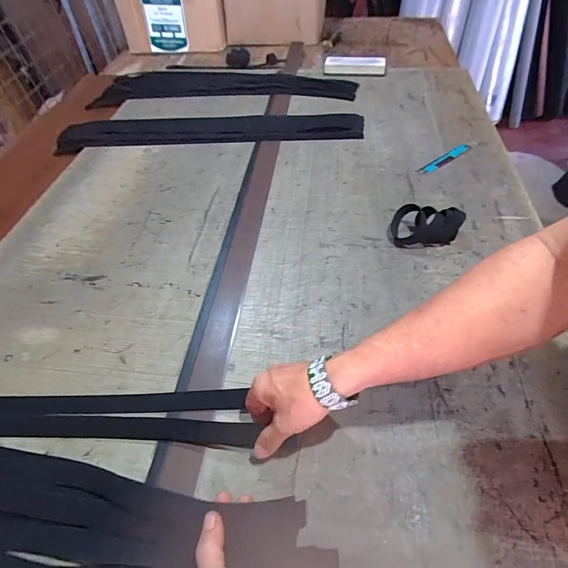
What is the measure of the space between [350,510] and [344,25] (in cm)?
162.1

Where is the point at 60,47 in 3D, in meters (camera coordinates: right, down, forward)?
(-0.824, -0.869, 1.319)

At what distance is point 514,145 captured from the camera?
7.025ft

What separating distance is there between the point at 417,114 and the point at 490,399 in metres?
0.75

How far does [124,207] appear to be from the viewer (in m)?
0.74

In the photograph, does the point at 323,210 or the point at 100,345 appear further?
the point at 323,210

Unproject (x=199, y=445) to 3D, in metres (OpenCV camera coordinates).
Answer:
(-0.102, 0.195, 0.433)

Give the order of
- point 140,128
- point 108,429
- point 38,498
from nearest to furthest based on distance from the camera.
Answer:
1. point 38,498
2. point 108,429
3. point 140,128

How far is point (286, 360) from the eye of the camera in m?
0.51

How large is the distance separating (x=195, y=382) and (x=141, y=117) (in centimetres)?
83.9

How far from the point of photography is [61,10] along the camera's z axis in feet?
4.38

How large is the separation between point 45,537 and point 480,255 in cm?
70.0

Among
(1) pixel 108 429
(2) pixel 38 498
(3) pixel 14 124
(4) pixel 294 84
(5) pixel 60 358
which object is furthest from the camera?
(3) pixel 14 124

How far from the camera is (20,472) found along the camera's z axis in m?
0.41

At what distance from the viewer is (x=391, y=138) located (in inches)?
33.49

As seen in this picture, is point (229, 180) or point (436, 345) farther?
point (229, 180)

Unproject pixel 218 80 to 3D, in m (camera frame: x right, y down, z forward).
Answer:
(-0.200, -0.619, 1.090)

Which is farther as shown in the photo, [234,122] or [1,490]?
[234,122]

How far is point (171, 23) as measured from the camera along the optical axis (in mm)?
1272

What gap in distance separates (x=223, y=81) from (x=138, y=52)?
547 mm

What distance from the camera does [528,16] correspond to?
1.97 m

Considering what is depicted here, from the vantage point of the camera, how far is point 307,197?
0.73m

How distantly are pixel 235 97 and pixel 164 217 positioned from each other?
0.53m
